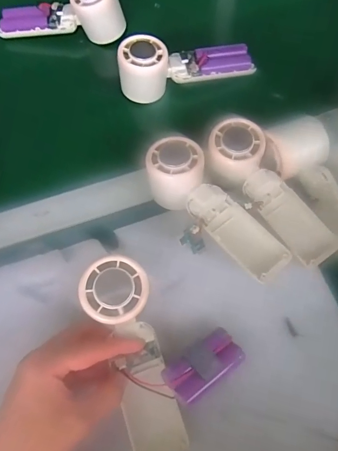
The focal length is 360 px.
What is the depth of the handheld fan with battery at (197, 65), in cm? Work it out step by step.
Edges: (120, 84), (247, 48)
Real size ≈ 15.7 cm
Size in pixels = √((247 − 120)² + (84 − 48)²) = 132 px
Depth = focal length × real size / size in pixels = 360 × 15.7 / 132 = 42.8 cm
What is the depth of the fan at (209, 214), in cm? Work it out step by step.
Edges: (152, 144), (267, 279)
Real size ≈ 17.3 cm
Size in pixels = √((267 − 152)² + (279 − 144)²) = 177 px
Depth = focal length × real size / size in pixels = 360 × 17.3 / 177 = 35.2 cm
